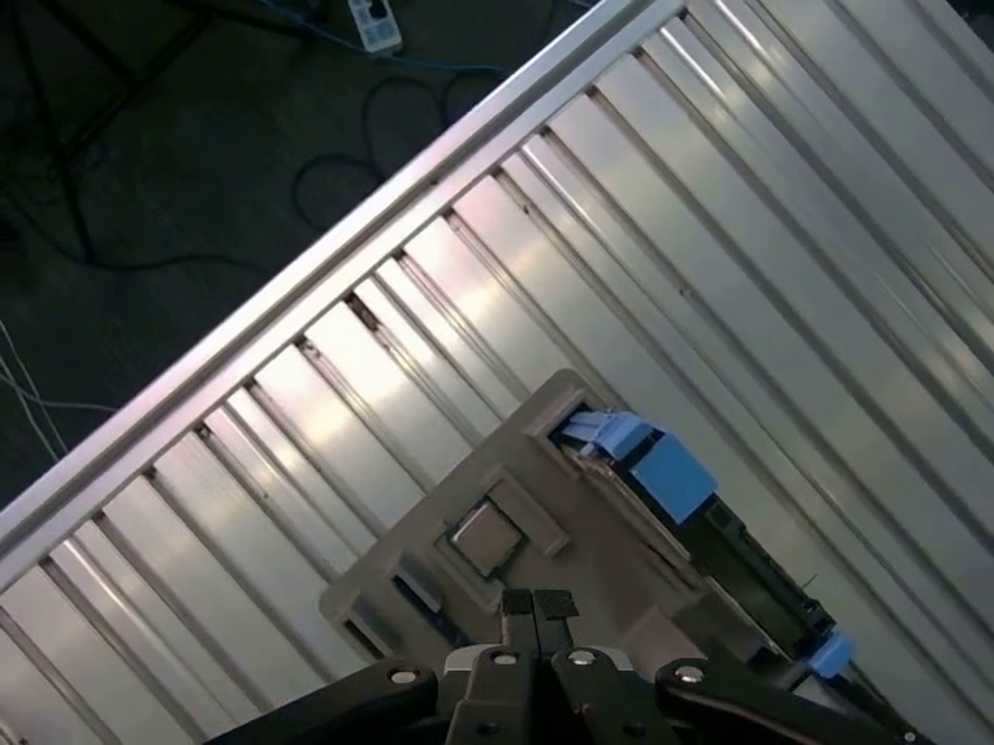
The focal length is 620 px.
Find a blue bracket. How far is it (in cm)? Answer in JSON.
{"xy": [833, 655], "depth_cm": 21.1}
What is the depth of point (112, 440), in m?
0.364
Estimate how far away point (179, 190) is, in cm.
121.0
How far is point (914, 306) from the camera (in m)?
0.388
